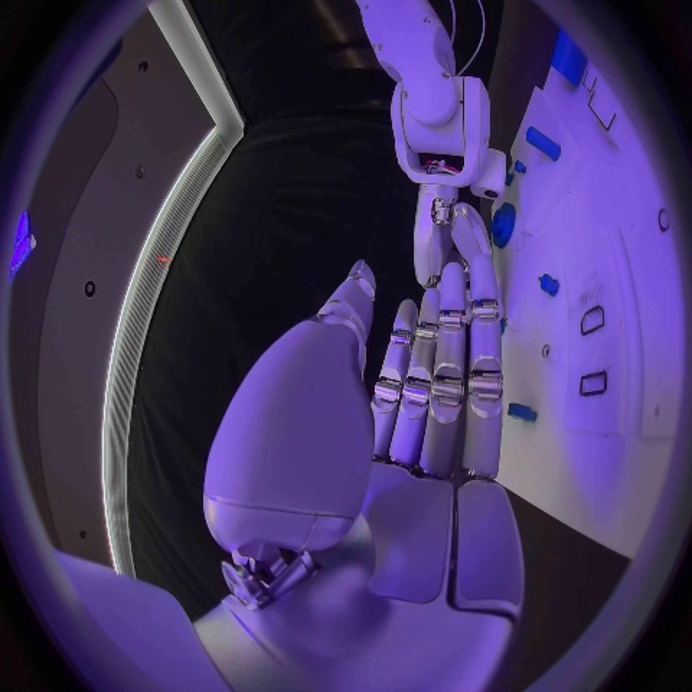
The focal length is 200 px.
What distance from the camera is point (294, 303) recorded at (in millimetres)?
662

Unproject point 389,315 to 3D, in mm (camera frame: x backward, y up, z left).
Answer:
(-599, 76, -124)

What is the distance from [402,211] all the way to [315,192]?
37.1 cm

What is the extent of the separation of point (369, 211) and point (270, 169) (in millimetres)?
609

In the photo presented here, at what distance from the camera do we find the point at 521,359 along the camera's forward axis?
6.68 inches

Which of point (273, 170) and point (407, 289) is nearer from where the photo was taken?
point (407, 289)

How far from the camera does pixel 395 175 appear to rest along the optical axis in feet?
2.218

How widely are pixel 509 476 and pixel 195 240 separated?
1.422 m

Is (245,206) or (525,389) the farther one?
(245,206)

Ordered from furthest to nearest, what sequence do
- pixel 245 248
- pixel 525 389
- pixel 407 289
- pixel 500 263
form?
pixel 245 248, pixel 407 289, pixel 500 263, pixel 525 389

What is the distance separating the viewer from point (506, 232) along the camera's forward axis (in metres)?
0.225

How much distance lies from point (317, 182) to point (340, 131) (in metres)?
0.310

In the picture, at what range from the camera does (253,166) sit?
859 millimetres

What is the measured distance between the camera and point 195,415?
2.272 feet

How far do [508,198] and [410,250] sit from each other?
0.408 metres

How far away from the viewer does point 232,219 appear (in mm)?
810

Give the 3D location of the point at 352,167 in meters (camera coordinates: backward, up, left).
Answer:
(-0.714, 0.612, -0.011)

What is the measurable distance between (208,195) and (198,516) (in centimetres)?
146.9

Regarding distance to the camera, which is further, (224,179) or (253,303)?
(224,179)

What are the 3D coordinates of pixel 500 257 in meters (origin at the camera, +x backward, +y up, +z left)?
(-0.250, 0.115, -0.245)

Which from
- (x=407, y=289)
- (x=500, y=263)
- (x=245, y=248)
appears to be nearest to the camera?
(x=500, y=263)

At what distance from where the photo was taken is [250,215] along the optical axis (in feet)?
2.571

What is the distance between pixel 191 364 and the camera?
2.407 ft
